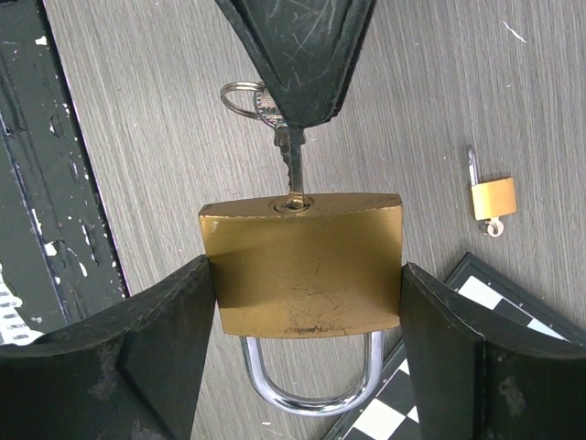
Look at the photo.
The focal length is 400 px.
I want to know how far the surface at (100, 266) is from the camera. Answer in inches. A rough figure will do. 15 in
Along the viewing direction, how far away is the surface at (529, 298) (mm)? 336 mm
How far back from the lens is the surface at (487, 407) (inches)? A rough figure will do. 3 in
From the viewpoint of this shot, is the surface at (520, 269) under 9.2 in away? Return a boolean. False
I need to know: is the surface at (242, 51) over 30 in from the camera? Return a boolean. False
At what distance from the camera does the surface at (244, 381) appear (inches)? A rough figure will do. 15 in
